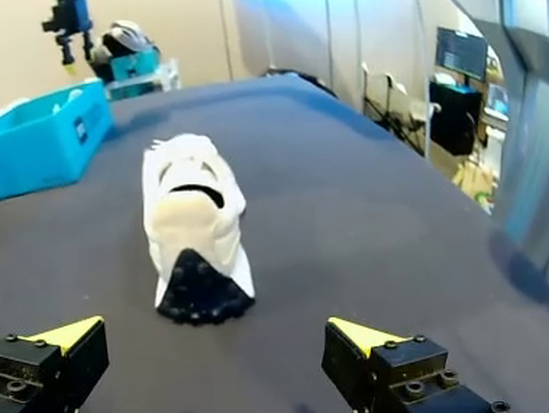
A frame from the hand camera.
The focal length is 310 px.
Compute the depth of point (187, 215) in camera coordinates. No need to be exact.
21 cm.
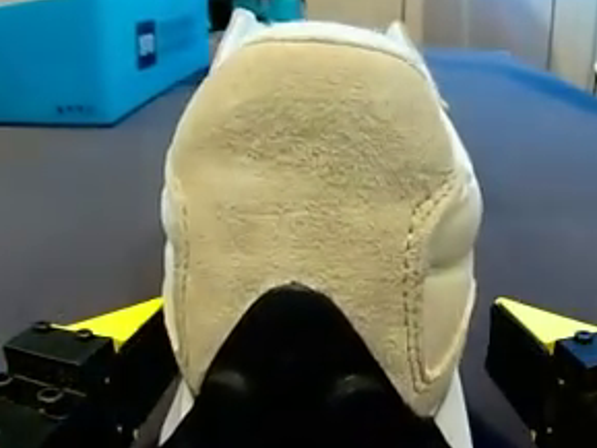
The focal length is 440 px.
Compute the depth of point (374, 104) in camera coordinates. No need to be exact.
6 cm.
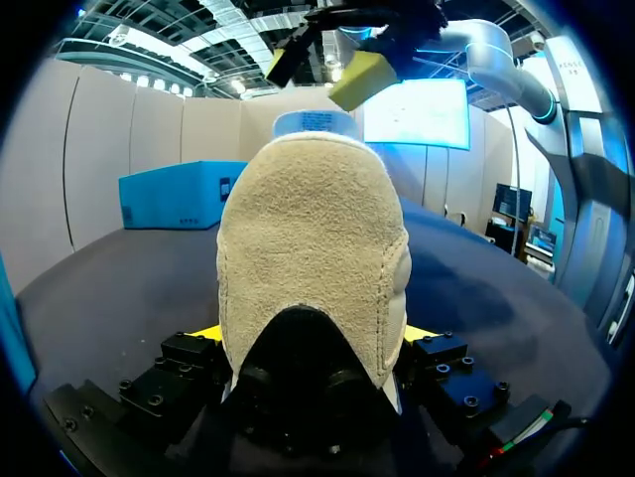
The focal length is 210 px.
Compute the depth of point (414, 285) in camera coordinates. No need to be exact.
21 cm.
